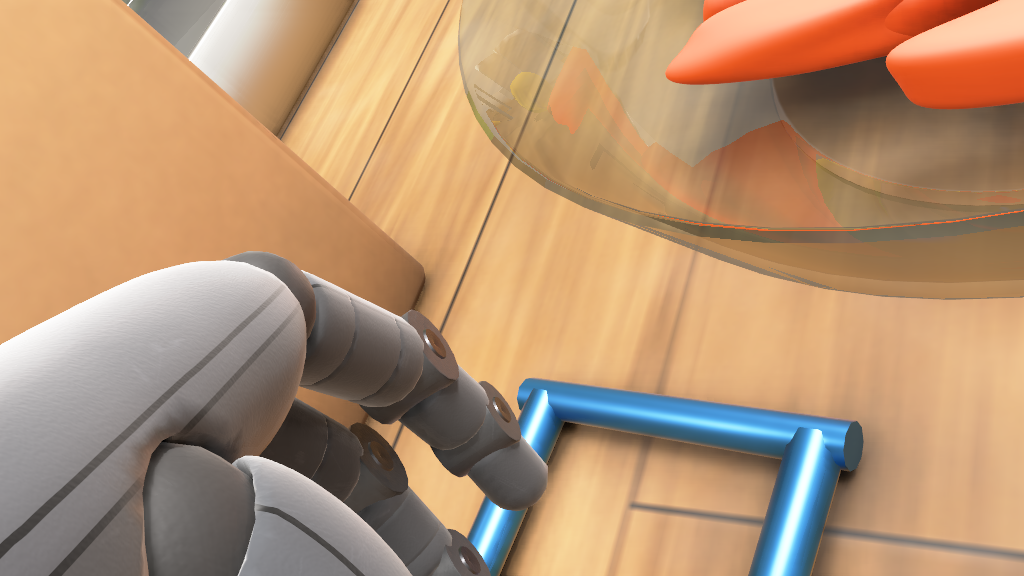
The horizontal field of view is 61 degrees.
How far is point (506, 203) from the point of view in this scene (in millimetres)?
411

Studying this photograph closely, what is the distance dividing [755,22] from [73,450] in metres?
0.270

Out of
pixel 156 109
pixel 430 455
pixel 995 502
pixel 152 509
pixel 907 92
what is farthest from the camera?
pixel 430 455

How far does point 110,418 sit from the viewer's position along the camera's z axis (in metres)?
0.080

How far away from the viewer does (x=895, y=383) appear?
0.250 meters

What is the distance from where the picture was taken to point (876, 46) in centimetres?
27.7

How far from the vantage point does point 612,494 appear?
0.935 feet

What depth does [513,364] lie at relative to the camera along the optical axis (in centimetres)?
34.7

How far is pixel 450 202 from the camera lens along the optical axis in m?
0.440

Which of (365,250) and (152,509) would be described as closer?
(152,509)

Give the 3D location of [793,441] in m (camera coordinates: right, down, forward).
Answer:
(0.079, 0.043, 0.242)

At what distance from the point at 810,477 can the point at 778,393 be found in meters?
0.041

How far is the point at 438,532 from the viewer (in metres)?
0.178

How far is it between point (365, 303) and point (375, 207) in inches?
13.04

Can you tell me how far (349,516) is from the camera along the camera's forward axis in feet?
0.303

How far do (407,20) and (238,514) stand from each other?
55.8cm

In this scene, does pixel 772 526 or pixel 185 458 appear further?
pixel 772 526

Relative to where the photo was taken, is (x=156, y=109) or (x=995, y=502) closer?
(x=995, y=502)

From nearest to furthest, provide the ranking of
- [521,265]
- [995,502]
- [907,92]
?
1. [995,502]
2. [907,92]
3. [521,265]

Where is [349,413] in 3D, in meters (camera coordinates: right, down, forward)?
(-0.069, 0.054, 0.370)

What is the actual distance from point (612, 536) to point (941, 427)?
103 mm

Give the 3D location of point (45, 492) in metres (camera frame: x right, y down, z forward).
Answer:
(-0.037, 0.016, 0.068)
